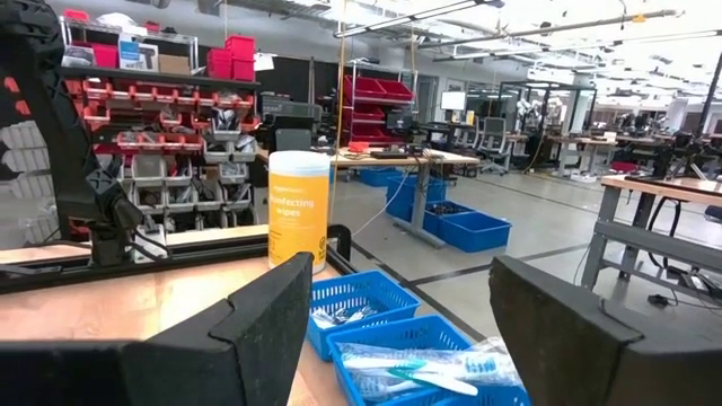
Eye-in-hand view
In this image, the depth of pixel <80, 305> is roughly 525mm.
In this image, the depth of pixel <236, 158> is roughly 2123mm.
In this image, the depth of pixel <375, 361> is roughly 380mm.
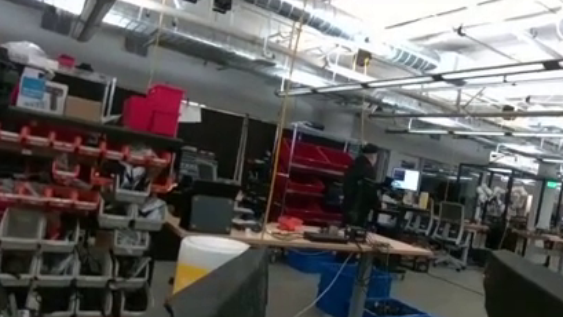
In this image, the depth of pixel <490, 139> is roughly 5307mm.
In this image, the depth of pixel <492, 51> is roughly 4547mm.
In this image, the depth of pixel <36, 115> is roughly 2012mm.
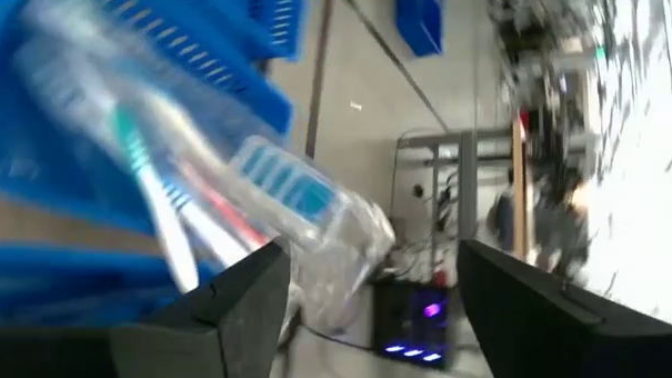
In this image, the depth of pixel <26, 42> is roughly 159mm.
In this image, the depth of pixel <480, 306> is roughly 89mm.
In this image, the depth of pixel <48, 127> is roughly 169mm.
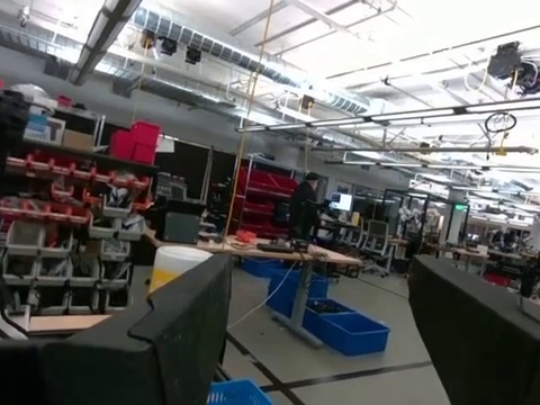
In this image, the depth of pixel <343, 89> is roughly 4702mm.
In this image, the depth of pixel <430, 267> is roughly 90mm.
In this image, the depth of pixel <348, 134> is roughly 5257mm.
